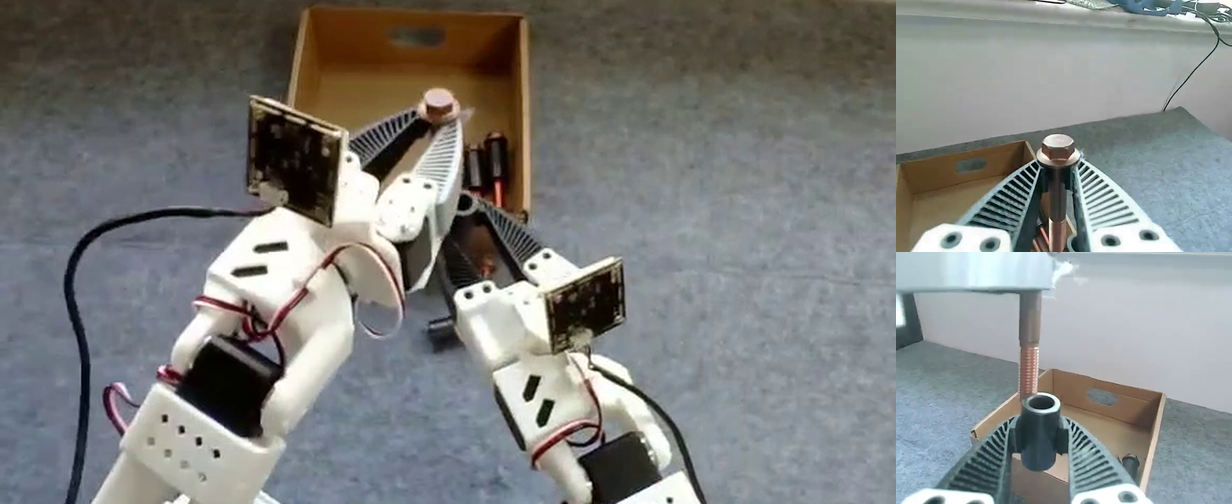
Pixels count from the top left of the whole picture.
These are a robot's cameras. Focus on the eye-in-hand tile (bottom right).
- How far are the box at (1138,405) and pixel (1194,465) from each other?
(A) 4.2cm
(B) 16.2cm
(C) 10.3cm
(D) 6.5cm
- (C)
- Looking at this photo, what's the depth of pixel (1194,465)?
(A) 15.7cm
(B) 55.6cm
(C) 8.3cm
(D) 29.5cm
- (D)
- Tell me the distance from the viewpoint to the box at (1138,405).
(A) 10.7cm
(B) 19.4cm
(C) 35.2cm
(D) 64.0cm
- (C)
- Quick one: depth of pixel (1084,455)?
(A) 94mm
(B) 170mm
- (A)
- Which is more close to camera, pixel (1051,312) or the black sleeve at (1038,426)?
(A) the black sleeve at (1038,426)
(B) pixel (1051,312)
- (A)
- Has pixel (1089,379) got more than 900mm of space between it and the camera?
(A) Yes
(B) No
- (B)
